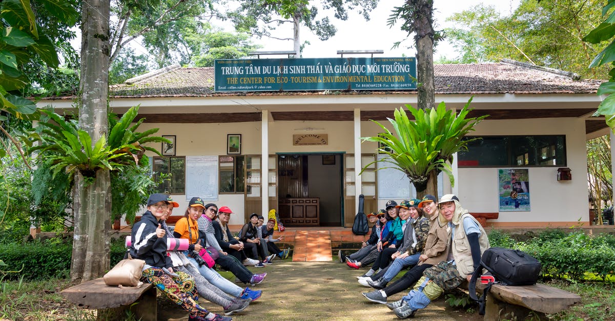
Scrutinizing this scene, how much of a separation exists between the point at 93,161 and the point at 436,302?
4635 millimetres

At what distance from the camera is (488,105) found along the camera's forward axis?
1138 cm

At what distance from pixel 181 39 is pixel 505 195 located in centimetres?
2151

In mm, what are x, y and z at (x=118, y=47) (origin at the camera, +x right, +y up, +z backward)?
(-4636, 2773, -11477)

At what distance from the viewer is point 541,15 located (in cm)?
1546

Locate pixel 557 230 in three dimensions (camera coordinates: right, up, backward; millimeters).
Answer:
(5236, -1458, -9805)

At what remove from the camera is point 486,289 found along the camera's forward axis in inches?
178

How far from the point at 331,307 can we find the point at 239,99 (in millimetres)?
6731

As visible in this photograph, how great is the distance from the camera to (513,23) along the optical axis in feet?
57.6

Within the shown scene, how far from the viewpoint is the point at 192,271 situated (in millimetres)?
5055

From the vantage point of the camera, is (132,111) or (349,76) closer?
(132,111)

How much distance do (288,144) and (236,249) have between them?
19.2 feet

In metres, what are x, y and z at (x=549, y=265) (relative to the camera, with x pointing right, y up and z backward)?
(3.30, -1.43, -6.40)

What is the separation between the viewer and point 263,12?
23578 mm

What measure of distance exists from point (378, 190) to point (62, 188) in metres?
7.94

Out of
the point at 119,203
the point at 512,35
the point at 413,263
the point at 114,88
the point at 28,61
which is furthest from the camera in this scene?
the point at 512,35

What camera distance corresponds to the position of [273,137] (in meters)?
13.3

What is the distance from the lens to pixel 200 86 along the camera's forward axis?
1255cm

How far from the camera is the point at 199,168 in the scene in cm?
1323

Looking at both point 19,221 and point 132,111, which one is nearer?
point 132,111

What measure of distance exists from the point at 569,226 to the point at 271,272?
28.4 feet

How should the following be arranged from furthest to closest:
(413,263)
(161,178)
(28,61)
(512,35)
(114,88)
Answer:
(512,35) → (114,88) → (161,178) → (413,263) → (28,61)
